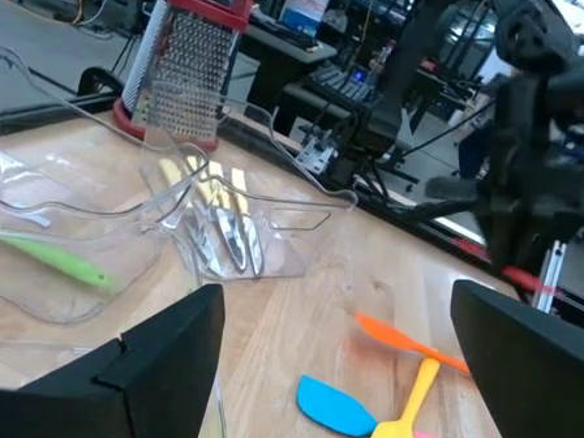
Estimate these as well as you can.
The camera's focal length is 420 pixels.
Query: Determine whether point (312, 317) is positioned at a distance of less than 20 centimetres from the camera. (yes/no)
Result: No.
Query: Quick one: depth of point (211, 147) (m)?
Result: 0.637 metres.
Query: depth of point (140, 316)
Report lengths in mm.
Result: 331 millimetres.
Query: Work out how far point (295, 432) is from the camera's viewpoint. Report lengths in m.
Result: 0.299 metres.
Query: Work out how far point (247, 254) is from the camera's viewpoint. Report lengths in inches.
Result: 17.7 inches.
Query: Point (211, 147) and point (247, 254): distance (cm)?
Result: 24.8 centimetres.
